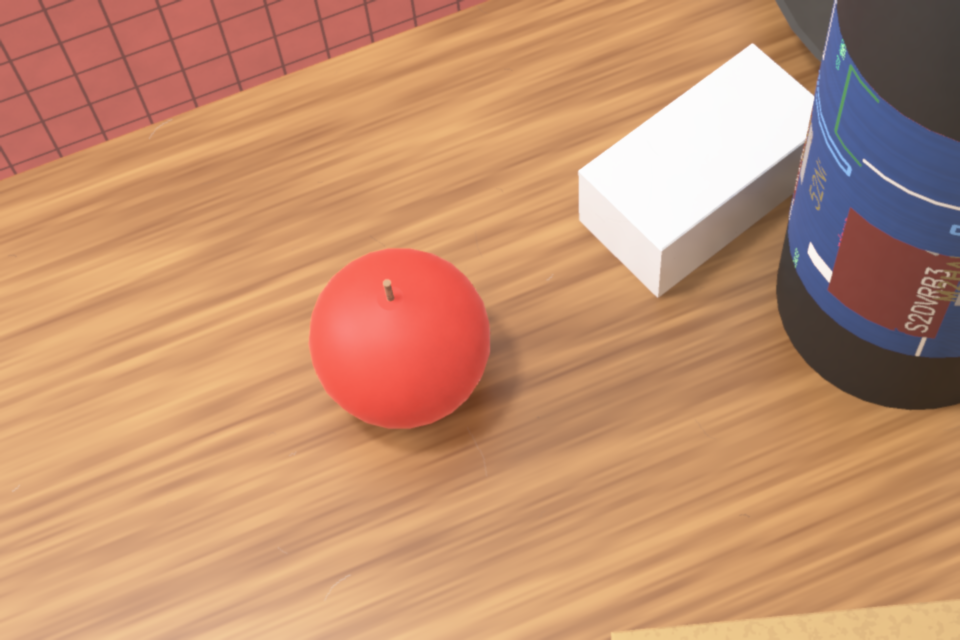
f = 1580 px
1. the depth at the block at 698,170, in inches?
21.2 inches
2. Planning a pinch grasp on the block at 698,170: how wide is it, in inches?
2.0 inches
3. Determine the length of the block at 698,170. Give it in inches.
3.5 inches
